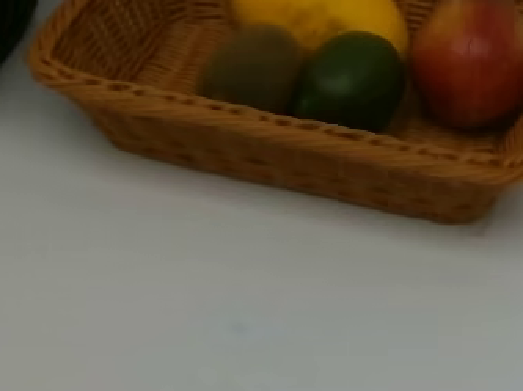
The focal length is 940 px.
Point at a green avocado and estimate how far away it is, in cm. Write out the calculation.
Pixel: (351, 85)
Edge pixels: (304, 69), (404, 88)
Apparent size = sqrt((404 - 304)^2 + (88 - 69)^2) = 102 px
Actual size ≈ 6.1 cm
Distance from the camera = focal length * actual size / apparent size = 940 * 6.1 / 102 = 56.2 cm
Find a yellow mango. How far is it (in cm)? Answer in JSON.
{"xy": [316, 2], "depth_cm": 60.4}
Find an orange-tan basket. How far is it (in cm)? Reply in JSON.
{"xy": [124, 49], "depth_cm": 60.7}
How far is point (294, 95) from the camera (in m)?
0.555
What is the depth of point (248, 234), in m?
0.541
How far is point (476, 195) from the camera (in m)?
0.529
